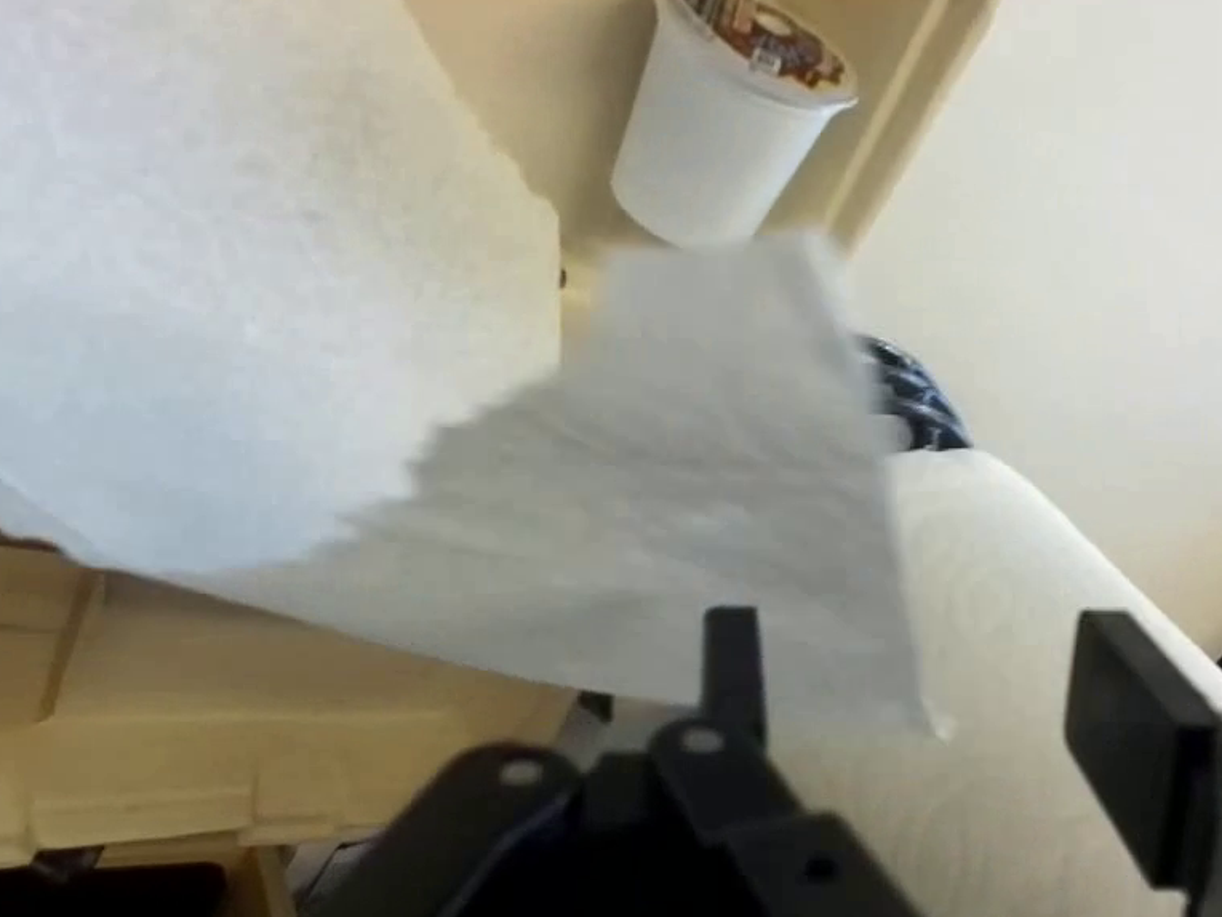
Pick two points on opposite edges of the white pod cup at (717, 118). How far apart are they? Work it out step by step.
Actual size: about 4.2 cm
Edges: (635, 99), (816, 141)
Size in pixels = sqrt((816 - 635)^2 + (141 - 99)^2) = 186 px
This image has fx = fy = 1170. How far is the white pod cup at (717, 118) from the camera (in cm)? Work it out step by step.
Distance = focal length * actual size / size in pixels = 1170 * 4.2 / 186 = 26.4 cm
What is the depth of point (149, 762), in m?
0.335
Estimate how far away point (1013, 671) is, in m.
0.292
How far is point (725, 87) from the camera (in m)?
0.250
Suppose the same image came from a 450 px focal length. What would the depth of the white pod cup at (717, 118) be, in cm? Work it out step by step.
Distance = focal length * actual size / size in pixels = 450 * 4.2 / 186 = 10.2 cm
